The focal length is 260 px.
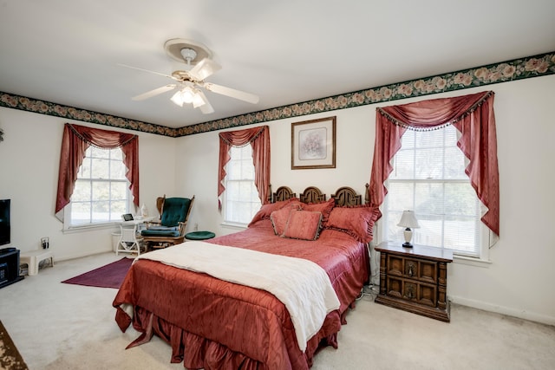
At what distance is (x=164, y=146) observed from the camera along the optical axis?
5672 millimetres

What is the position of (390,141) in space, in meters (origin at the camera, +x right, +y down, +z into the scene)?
(1.39, -0.53, 3.21)

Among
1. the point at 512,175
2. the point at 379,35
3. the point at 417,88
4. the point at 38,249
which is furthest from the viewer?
the point at 38,249

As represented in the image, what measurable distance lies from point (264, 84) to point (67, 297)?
133 inches

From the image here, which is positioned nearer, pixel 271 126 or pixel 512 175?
pixel 512 175

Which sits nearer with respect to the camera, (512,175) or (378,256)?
(512,175)

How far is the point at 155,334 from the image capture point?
224cm

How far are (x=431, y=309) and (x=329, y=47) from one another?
8.91 ft

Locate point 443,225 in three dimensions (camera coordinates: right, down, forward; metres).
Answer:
(1.91, 0.47, 3.00)

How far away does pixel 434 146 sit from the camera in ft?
10.1

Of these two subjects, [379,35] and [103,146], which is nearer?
[379,35]

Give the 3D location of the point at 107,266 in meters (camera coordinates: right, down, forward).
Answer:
(-2.61, 1.25, 4.02)

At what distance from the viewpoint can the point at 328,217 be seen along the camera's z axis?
3.36 meters

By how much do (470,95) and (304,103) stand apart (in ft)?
6.74

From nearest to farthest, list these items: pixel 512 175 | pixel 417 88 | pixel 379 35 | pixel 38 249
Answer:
pixel 379 35 < pixel 512 175 < pixel 417 88 < pixel 38 249

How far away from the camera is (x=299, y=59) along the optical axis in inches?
103

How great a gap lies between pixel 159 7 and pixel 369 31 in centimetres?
162

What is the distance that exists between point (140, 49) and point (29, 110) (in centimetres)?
280

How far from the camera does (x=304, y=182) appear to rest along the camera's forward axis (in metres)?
4.01

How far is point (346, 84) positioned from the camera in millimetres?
3273

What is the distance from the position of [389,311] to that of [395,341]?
526 mm

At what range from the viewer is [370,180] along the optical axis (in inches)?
133

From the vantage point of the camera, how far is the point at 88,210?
4.59 m
